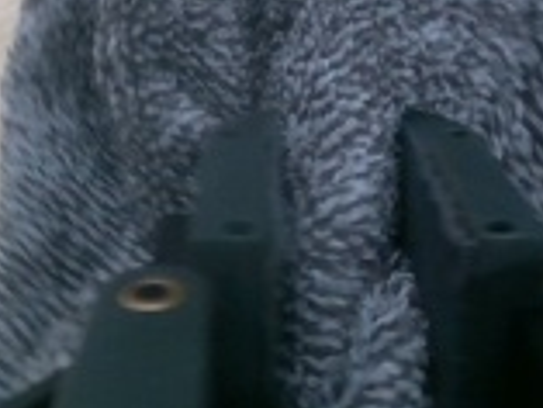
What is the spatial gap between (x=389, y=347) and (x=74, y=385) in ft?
0.121

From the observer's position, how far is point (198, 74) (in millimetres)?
103

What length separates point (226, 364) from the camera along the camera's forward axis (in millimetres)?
75

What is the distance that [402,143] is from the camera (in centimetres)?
9.4

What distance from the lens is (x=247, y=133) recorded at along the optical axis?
9.5 cm

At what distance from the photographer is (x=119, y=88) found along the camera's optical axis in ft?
0.339

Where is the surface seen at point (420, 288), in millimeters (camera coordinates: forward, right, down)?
(85, 17, 9)

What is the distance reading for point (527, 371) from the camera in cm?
7.5

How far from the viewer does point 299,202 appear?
0.305 feet

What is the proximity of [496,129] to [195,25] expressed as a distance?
0.043 metres

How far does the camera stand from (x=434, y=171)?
0.084 meters

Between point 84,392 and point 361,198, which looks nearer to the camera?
point 84,392

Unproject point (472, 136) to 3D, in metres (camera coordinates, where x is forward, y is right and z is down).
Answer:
(0.091, 0.024, -0.008)

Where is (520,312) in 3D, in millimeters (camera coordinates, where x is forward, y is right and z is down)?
(74, 24, 10)

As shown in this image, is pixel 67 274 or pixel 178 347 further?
pixel 67 274

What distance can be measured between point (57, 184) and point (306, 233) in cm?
3.7

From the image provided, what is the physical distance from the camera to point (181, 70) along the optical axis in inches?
4.05

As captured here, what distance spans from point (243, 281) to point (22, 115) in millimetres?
56

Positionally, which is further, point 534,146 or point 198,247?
point 534,146

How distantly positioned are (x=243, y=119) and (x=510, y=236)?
4.0 centimetres

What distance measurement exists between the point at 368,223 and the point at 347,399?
2.1 centimetres
